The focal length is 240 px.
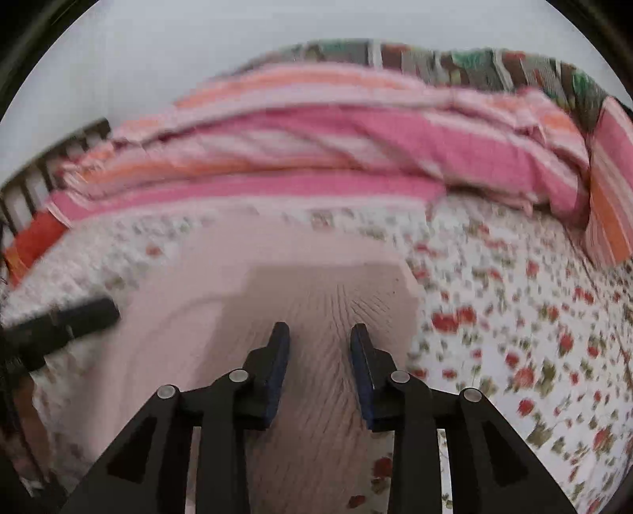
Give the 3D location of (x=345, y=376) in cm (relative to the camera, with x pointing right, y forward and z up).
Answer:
(1.2, 11.2, -5.4)

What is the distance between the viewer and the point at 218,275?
0.172 metres

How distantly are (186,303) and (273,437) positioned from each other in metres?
0.110

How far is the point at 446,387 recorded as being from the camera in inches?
4.98

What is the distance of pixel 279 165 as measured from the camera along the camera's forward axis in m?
0.376

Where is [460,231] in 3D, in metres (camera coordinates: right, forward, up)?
(0.174, 0.268, 0.047)

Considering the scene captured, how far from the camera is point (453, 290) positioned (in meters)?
0.196

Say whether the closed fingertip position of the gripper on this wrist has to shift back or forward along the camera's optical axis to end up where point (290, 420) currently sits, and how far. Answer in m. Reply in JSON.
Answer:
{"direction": "back", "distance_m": 0.034}

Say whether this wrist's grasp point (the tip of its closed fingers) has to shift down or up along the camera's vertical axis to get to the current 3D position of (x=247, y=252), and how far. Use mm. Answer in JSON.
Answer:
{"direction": "up", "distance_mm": 50}

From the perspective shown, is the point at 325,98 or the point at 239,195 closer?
the point at 325,98

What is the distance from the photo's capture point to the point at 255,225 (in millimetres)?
223

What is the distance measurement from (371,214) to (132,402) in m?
0.318

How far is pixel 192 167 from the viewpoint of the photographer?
397 mm

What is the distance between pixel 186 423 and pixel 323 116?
37.4cm

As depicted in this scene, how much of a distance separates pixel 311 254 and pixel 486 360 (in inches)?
6.11

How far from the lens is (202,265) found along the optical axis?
7.16 inches

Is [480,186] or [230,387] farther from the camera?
[480,186]

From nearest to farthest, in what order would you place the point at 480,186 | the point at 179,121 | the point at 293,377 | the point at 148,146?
1. the point at 293,377
2. the point at 480,186
3. the point at 179,121
4. the point at 148,146

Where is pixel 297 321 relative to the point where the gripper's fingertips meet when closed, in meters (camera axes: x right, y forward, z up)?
(-0.015, 0.011, 0.006)

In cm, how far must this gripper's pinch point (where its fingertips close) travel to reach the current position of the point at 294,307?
2.9

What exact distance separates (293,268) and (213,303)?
0.062 meters

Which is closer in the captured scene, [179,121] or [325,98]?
[325,98]

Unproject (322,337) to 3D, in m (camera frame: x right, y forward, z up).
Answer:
(0.001, 0.131, -0.038)

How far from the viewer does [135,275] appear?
9.96 inches

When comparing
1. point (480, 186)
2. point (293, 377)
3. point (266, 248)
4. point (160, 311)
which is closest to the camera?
point (293, 377)

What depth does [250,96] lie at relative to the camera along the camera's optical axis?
0.315m
